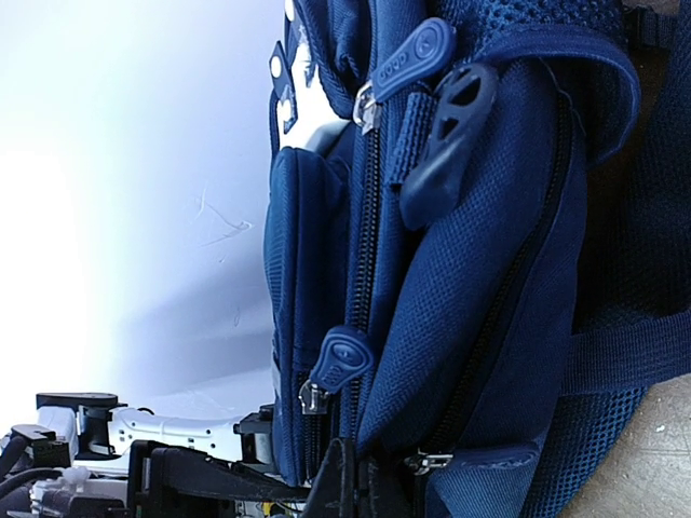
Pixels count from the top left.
From where the picture was taken, the surface at column 117, row 24 is about 45.0 cm away.
The distance between the lens and the surface at column 202, row 155 is 54.8 cm.
In the comparison between the surface at column 173, row 99 and the surface at column 510, row 159, the closer to the camera is the surface at column 510, row 159.
The camera is separated from the surface at column 190, row 303 by 58.0 cm.
The scene depth at the surface at column 207, row 278 is 58.4 cm.
